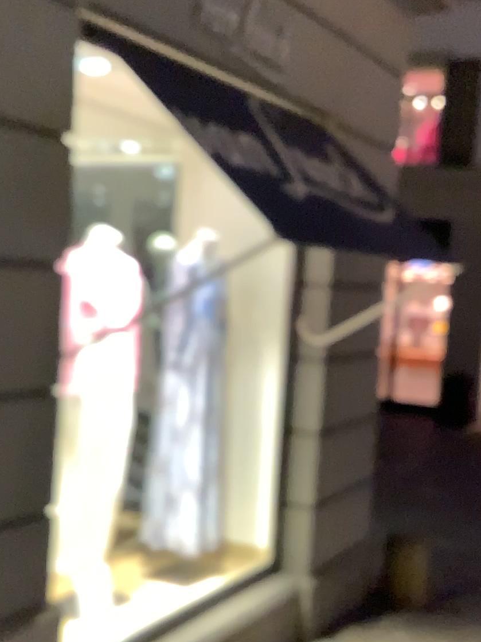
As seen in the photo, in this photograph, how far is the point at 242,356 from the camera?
16.1 ft

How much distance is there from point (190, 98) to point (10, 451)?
1.45 meters

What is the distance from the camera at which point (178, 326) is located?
465cm

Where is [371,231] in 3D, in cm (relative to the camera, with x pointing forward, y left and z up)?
(367, -51, 35)

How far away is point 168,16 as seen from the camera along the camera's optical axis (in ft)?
11.3

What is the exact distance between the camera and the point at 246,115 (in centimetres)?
377

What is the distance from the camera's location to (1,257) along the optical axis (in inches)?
110

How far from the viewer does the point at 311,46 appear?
4.65m

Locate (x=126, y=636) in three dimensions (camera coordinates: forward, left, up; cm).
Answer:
(386, 48, -132)

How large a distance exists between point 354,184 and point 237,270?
804mm

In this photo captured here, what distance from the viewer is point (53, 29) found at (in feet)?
9.51

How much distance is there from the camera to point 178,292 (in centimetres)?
467

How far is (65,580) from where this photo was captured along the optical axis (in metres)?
3.70

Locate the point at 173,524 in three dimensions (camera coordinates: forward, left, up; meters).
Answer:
(4.74, 0.34, -1.04)
